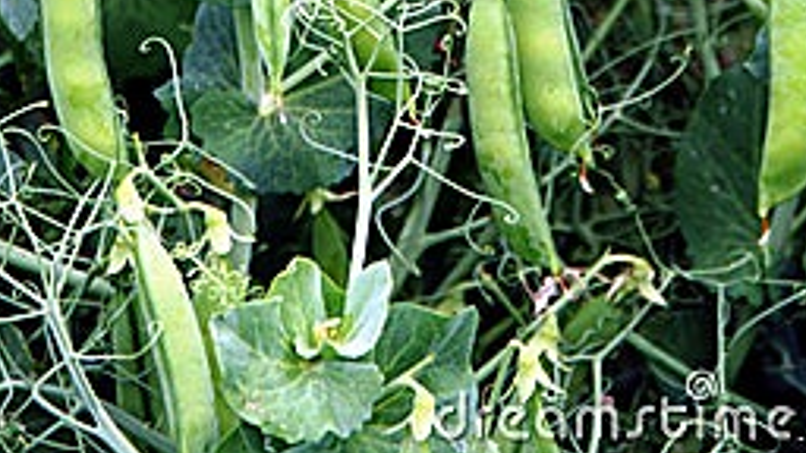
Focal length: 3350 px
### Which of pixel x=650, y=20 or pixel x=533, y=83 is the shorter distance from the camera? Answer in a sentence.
Of pixel x=650, y=20 and pixel x=533, y=83, the camera is closer to pixel x=533, y=83.

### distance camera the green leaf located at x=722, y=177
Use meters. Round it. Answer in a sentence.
The camera sees the green leaf located at x=722, y=177 at a depth of 0.93 m.

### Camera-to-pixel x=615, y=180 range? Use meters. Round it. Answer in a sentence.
The photo places pixel x=615, y=180 at a depth of 0.97 m.

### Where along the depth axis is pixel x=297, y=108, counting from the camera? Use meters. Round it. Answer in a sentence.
Looking through the camera, pixel x=297, y=108 is about 0.85 m away.

